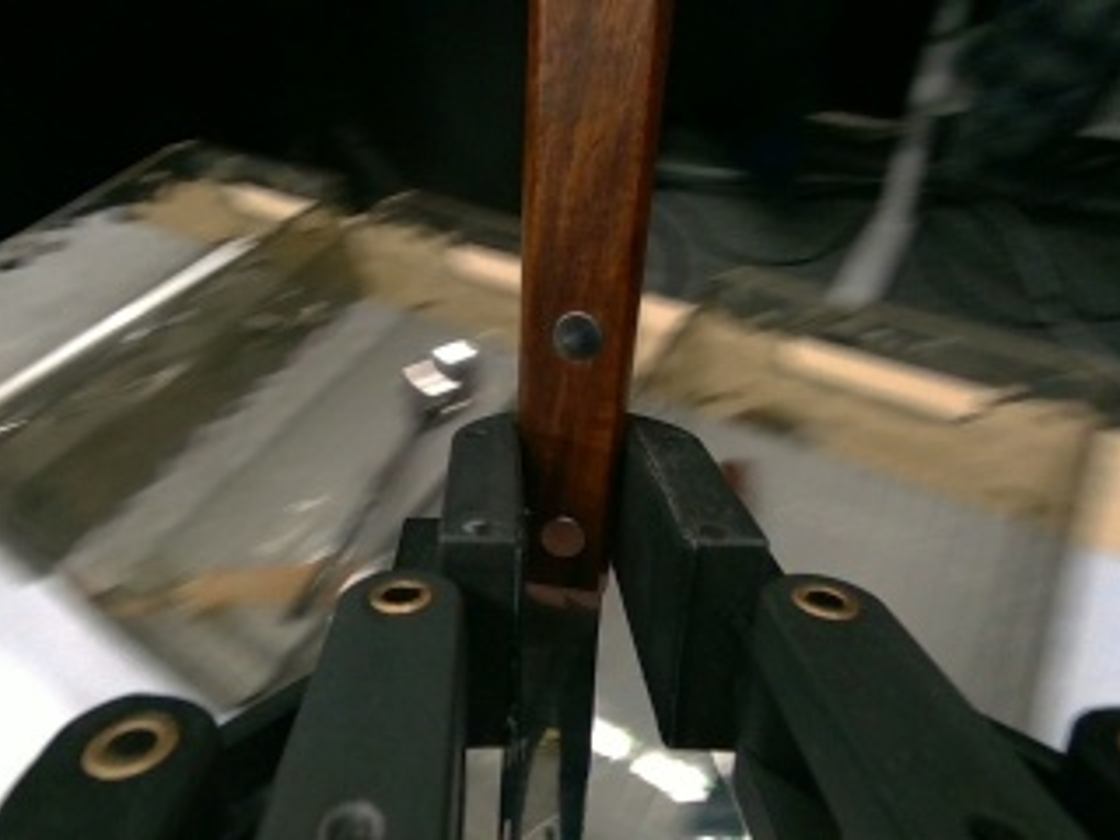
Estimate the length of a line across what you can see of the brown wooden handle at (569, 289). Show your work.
Physical size ≈ 1.2 cm
Edges: (525, 285), (639, 297)
Apparent size = √((639 - 525)² + (297 - 285)²) = 115 px
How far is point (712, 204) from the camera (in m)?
1.708
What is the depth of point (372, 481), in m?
0.379
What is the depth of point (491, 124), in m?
1.377
